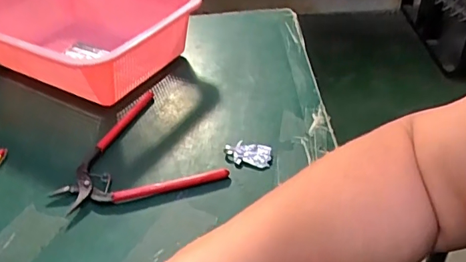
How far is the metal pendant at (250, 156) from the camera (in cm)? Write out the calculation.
Edges: (223, 150), (272, 157)
True size across the view ~ 4.6 cm
Size in the image = sqrt((272 - 223)**2 + (157 - 150)**2) = 49 px
Focal length ~ 460 px
Depth = focal length * true size / size in the image = 460 * 4.6 / 49 = 43.2 cm
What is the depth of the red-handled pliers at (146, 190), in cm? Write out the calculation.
Edges: (49, 195), (153, 94)
True size across the view ~ 14.1 cm
Size in the image = sqrt((153 - 49)**2 + (195 - 94)**2) = 145 px
Depth = focal length * true size / size in the image = 460 * 14.1 / 145 = 44.7 cm
